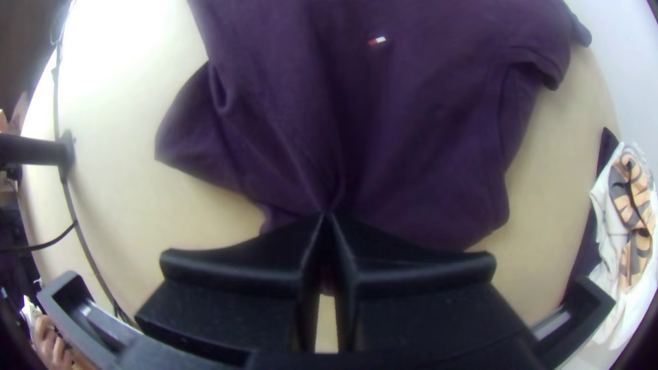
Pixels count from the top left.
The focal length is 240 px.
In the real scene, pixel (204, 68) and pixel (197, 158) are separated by 5.9 cm, point to point.
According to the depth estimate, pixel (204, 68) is 13.0 cm from the camera.
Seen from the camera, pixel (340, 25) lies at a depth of 13.3 cm.
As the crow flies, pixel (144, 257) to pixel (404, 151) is 21.5 cm.
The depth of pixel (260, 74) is 12.1 cm.
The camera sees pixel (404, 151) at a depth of 13.4 cm.
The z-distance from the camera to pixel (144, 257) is 13.6 cm.
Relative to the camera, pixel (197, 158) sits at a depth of 12.5 cm.
